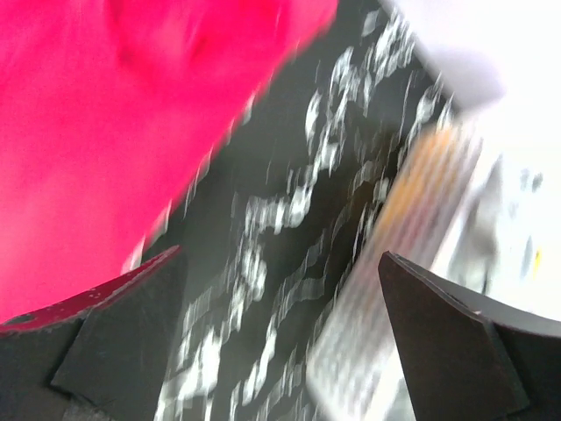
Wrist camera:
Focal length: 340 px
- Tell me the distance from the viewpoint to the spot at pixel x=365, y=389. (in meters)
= 0.239
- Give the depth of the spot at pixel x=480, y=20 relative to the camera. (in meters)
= 0.301
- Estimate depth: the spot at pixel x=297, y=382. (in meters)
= 0.328
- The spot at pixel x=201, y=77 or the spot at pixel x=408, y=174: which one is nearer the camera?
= spot at pixel x=201, y=77
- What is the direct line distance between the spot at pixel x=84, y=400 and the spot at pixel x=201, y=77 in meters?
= 0.201
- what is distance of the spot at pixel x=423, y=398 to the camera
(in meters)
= 0.103
